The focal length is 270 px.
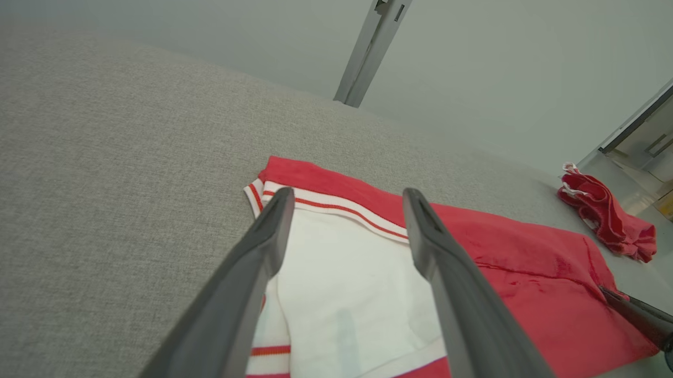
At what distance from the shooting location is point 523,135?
881 millimetres

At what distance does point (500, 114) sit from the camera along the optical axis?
2.648 ft

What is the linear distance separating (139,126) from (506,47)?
81.7 centimetres

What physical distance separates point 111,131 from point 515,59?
875 mm

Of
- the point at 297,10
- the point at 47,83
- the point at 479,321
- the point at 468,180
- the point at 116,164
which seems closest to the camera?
the point at 479,321

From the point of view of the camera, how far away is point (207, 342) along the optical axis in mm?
56

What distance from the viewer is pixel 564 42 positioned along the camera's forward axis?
2.210ft

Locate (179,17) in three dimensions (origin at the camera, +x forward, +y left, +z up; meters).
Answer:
(0.526, 0.319, 0.350)

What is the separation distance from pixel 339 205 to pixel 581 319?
259 mm

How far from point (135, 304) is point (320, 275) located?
0.328 ft

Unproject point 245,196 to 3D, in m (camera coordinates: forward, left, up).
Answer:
(0.204, 0.068, -0.005)

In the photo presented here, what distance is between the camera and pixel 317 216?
20.2cm

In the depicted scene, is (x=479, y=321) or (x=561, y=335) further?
(x=561, y=335)

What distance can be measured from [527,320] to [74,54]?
0.49 metres

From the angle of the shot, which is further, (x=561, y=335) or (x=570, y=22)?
(x=570, y=22)

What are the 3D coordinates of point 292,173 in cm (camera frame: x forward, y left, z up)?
(21.2, 3.4, 1.3)

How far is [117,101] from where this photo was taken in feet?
0.74

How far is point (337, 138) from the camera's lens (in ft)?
1.01

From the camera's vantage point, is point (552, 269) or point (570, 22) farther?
point (570, 22)

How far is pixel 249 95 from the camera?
0.31 m

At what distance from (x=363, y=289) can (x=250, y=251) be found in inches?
4.76

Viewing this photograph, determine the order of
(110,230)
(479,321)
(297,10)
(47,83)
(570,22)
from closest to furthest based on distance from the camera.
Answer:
1. (479,321)
2. (110,230)
3. (47,83)
4. (297,10)
5. (570,22)

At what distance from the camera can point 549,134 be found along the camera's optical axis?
899 mm
